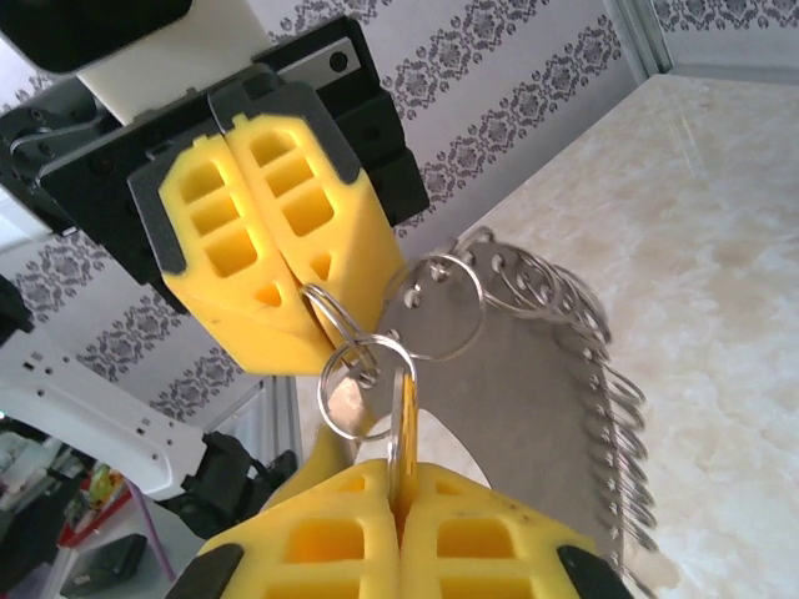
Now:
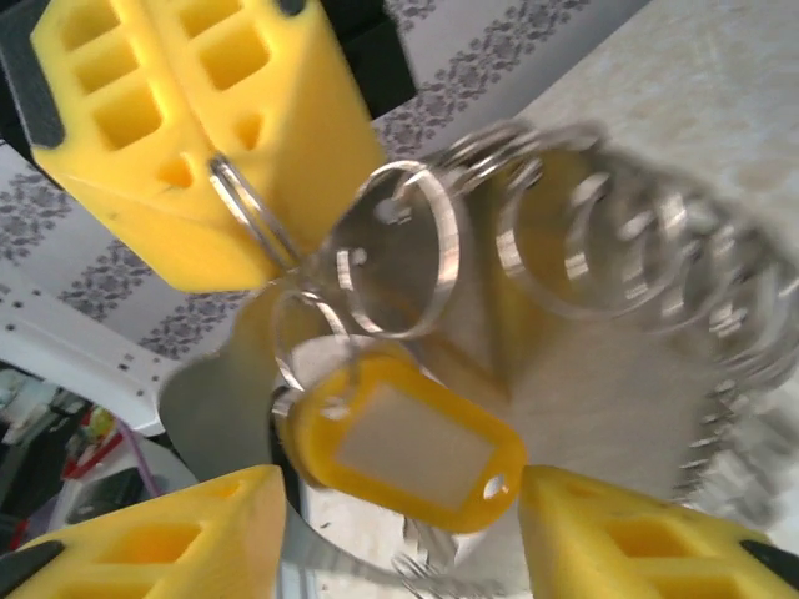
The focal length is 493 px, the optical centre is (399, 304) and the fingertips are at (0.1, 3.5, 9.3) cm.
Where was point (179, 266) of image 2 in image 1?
[260, 363]
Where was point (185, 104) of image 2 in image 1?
[274, 245]
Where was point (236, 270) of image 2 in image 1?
[305, 362]
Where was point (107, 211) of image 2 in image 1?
[212, 318]
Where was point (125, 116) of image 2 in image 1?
[228, 252]
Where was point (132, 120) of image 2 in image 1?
[234, 255]
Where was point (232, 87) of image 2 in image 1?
[308, 235]
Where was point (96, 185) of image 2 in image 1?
[209, 302]
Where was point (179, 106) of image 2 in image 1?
[269, 247]
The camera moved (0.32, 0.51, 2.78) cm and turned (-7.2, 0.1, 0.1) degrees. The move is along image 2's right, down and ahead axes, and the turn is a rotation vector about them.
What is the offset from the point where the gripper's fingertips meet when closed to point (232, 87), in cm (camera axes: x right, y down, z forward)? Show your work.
Same point in image 1: (308, 235)
Lens distortion: small
Without the rotation = (308, 235) rotated by (7.2, -0.1, -0.1) degrees = (305, 170)
Parallax in y = 170 - 87 = 83 px
Pixels from centre = 170 - 304 = -134 px
Depth = (focal length × move down - pixels from centre × move ahead) / parallax = (493 × 0.51 - (-134) × 2.78) / 83 = (251.43 - (-372.52)) / 83 = 623.95 / 83 = 7.5 cm
Right of the camera = (x - centre x) × depth / focal length = (232 - 399) × 7.5 / 493 = -2.5 cm
Down from the camera = (y - centre y) × depth / focal length = (87 - 304) × 7.5 / 493 = -3.3 cm
Offset = (right, down, depth) - fingertips = (-2.5, -3.3, 7.5) - (0.1, 3.5, 9.3) = (-2.6, -6.8, -1.8) cm
Between the fingers? no
